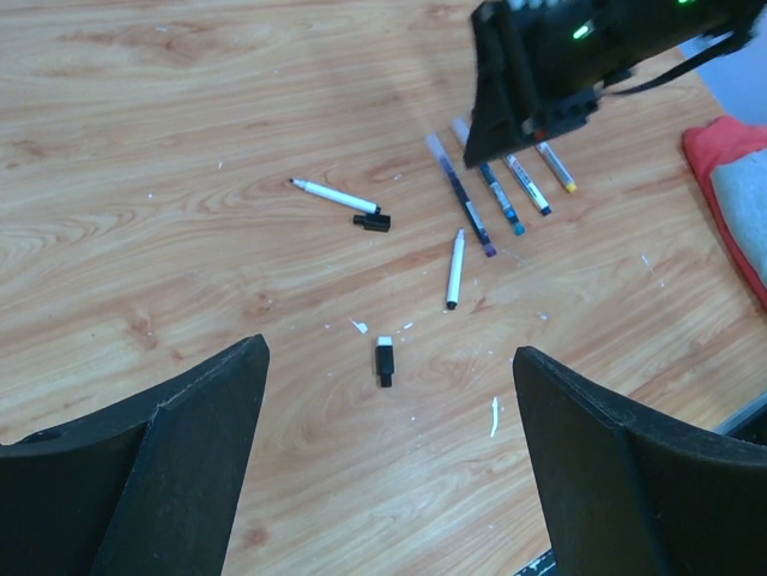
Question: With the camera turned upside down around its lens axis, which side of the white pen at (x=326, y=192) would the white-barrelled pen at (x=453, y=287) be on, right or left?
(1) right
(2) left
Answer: 2

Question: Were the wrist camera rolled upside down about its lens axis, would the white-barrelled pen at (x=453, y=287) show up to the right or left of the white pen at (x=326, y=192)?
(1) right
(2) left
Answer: 2

